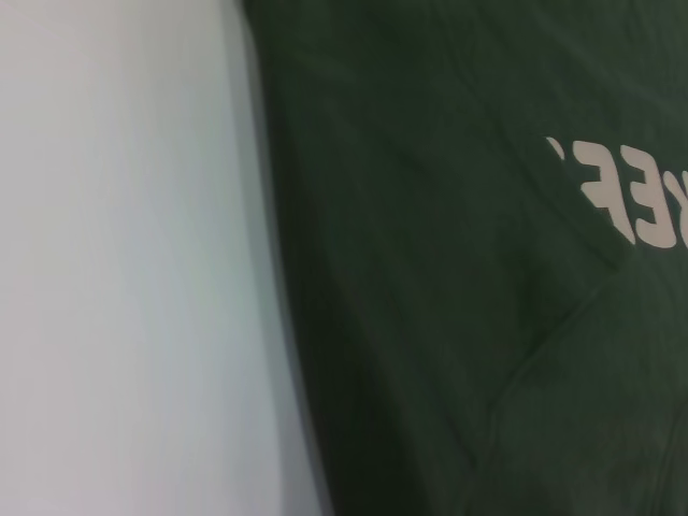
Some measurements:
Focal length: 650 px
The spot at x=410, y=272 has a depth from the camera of 218 millimeters.
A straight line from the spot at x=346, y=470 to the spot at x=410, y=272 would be 67 millimeters long.
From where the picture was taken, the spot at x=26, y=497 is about 143 millimeters away.
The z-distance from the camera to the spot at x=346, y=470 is 190 millimeters.
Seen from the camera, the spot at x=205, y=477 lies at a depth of 167 millimeters.
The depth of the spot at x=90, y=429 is 154 millimeters.
